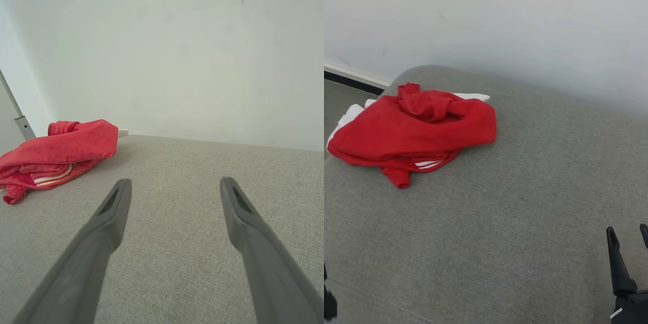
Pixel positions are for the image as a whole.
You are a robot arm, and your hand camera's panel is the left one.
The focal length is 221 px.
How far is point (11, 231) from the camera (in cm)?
30.7
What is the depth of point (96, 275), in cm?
7.0
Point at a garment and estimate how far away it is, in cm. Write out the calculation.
Location: (57, 155)
Edges: (45, 136), (71, 179)
Apparent size = sqrt((71 - 45)^2 + (179 - 136)^2) = 50 px
Real size: about 8.1 cm
Depth = focal length * real size / apparent size = 221 * 8.1 / 50 = 35.8 cm
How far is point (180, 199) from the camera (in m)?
0.277
